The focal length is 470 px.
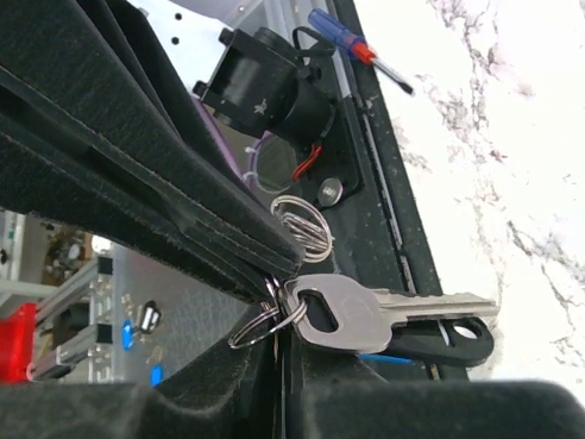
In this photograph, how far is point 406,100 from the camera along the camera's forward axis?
438mm

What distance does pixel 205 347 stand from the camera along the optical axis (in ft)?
1.82

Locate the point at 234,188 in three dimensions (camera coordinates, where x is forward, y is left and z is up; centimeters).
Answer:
(9.5, 1.2, 0.6)

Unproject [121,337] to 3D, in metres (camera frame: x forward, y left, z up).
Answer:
(0.701, 0.257, -0.178)

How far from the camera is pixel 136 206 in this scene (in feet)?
0.27

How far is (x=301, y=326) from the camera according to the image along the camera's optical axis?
97mm

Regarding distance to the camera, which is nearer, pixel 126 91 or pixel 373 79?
pixel 126 91

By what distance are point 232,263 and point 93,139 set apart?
3.5cm

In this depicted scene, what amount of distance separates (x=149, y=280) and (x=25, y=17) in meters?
0.66

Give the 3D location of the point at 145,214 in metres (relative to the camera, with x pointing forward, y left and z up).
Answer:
(0.084, 0.026, 0.001)

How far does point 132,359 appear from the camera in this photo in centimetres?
66.8

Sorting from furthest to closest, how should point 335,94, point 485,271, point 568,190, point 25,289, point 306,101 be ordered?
point 25,289, point 335,94, point 306,101, point 485,271, point 568,190

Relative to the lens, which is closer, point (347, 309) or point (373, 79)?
point (347, 309)

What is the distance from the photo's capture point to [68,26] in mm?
67

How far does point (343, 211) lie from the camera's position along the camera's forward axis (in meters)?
0.46

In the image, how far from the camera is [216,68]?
1.267ft

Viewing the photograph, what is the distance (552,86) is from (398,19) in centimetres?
18.4

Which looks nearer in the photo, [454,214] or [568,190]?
[568,190]

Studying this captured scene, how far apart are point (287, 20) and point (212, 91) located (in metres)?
0.26

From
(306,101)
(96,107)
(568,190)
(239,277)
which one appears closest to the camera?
(96,107)

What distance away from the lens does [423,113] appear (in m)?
0.42

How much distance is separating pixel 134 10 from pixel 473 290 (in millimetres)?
307

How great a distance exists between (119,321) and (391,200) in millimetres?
497
